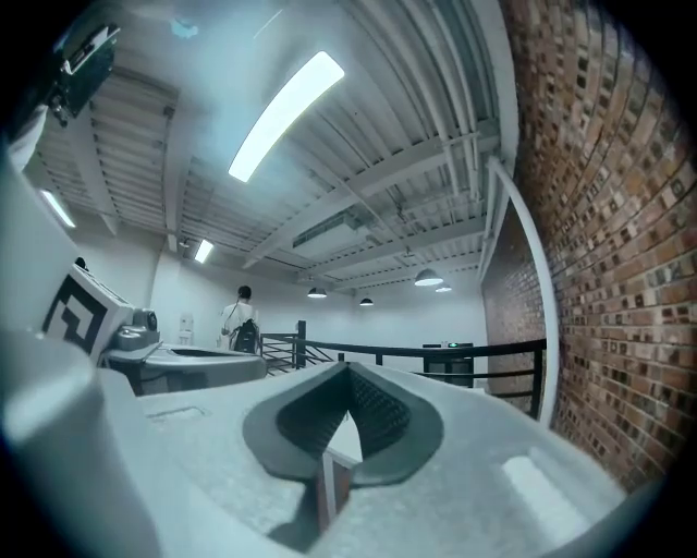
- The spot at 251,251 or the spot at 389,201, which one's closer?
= spot at 389,201
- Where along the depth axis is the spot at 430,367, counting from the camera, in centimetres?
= 545
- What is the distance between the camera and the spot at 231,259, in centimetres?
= 369
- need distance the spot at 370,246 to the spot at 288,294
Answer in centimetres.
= 285
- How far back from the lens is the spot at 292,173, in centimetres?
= 183
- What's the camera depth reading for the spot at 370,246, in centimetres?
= 376
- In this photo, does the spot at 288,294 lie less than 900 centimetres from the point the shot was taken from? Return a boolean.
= true
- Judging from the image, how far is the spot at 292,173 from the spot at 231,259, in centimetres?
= 310
